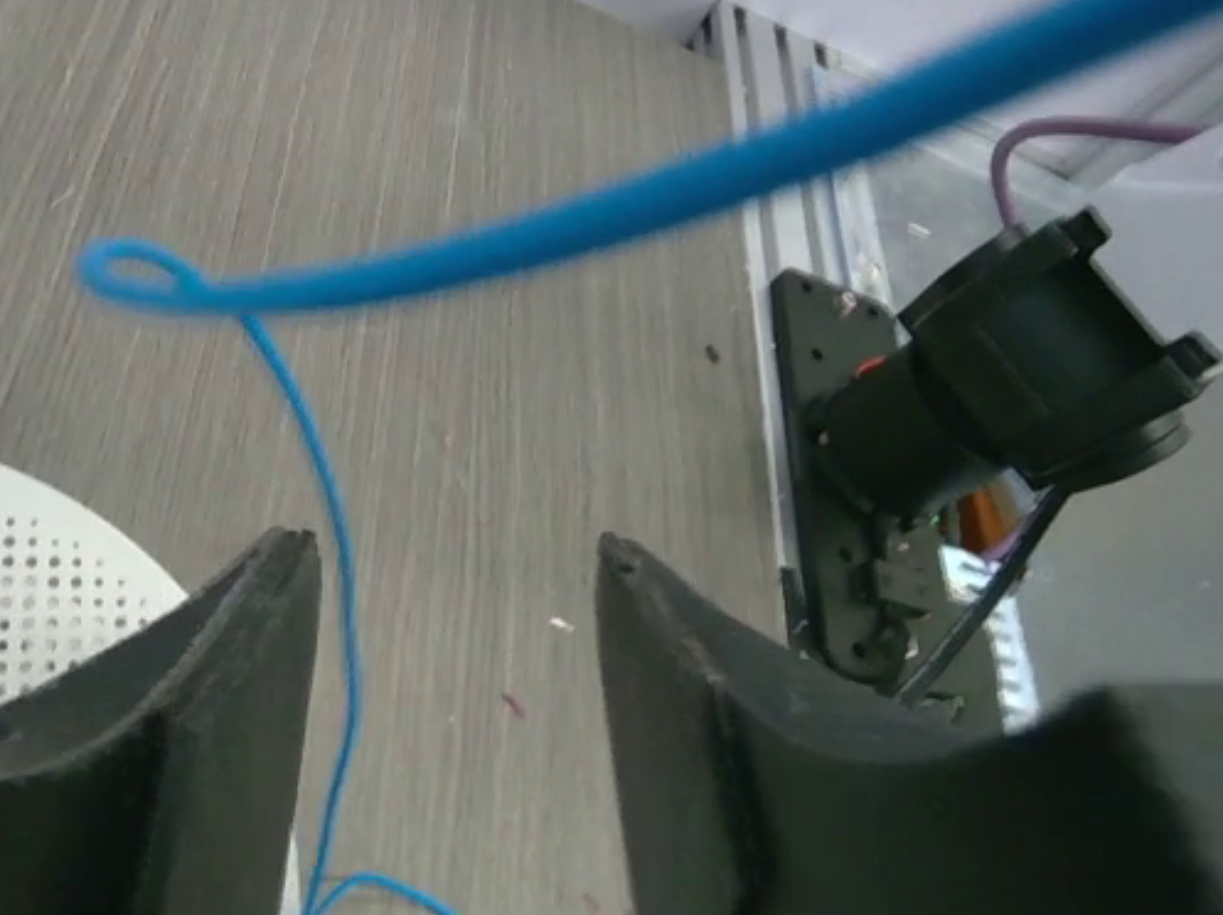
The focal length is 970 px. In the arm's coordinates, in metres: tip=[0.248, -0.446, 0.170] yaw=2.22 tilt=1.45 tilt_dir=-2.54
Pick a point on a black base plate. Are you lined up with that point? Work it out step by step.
Black base plate: pixel (832, 333)
Spot straight below the gripper: (258, 775)
Offset right in the picture ≈ 0.241 m
Offset up in the picture ≈ 0.218 m
Picture right, in the arm's axes = (cos(yaw), sin(yaw)) = (cos(2.22), sin(2.22)) = (-0.605, 0.797)
Picture up, in the arm's axes = (-sin(yaw), cos(yaw)) = (-0.797, -0.605)
Move = offset right · picture right + offset up · picture up = 0.241 · (-0.605, 0.797) + 0.218 · (-0.797, -0.605) = (-0.320, 0.060) m
New position = tip + move = (0.248, -0.446) + (-0.320, 0.060) = (-0.072, -0.386) m
Distance to move = √((-0.320)² + 0.060²) = 0.326 m
Lined up (within 0.02 m)? 0.326 ≥ 0.02, so no
